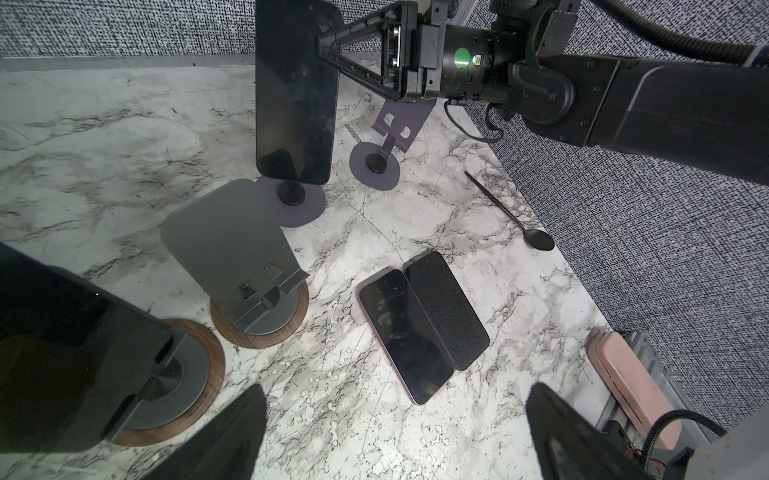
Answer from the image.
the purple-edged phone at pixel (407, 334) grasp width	6.8 cm
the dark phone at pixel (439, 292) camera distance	37.2 cm
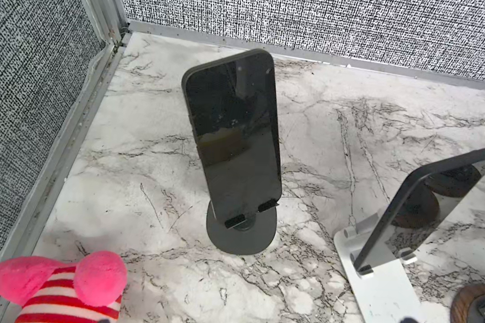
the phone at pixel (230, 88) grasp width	7.1 cm
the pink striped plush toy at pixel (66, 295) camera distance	24.4 cm
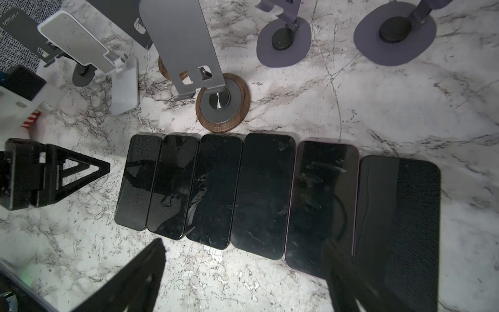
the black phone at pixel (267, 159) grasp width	7.0 cm
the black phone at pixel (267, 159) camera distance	23.4 cm
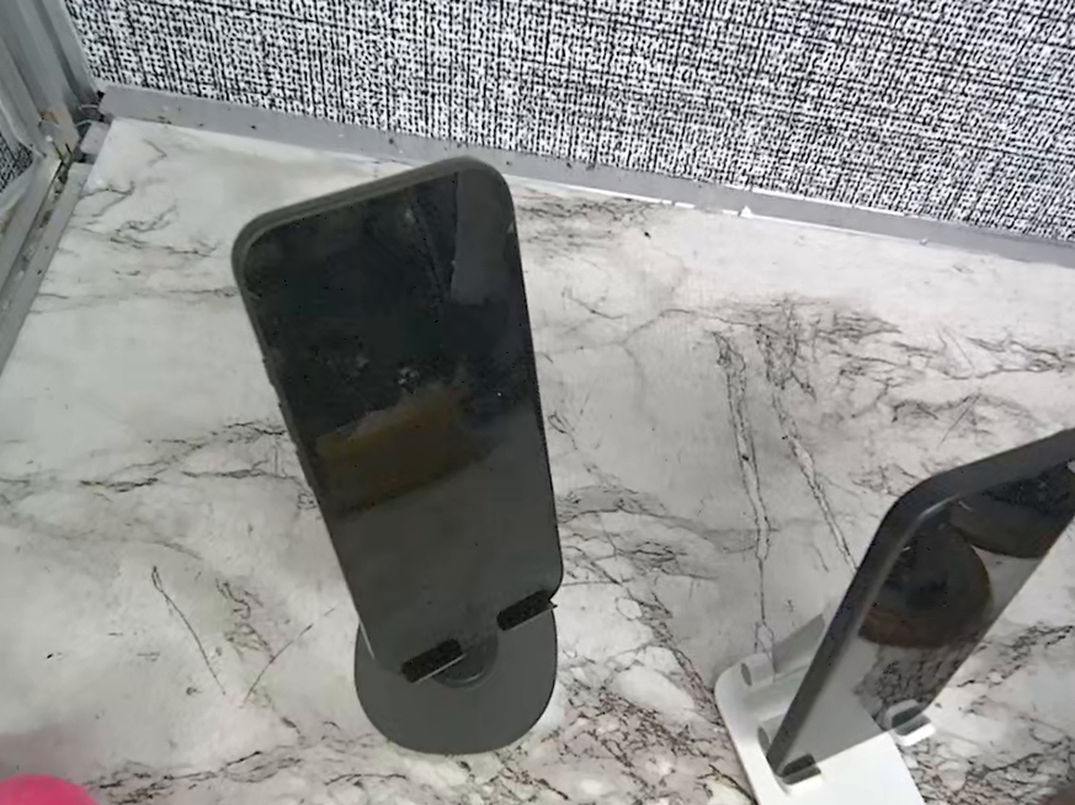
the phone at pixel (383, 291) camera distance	20.7 cm
